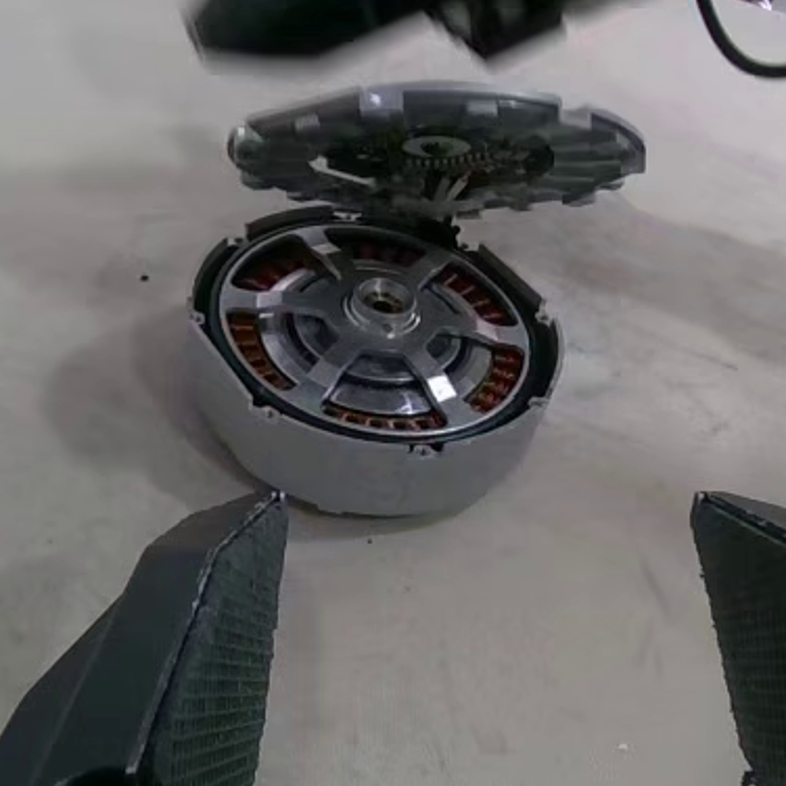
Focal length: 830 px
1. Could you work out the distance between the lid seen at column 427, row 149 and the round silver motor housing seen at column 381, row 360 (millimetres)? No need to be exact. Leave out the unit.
47
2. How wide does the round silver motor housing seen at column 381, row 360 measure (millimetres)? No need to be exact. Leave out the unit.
78
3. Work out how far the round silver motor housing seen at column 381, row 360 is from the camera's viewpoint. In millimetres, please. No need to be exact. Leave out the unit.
182
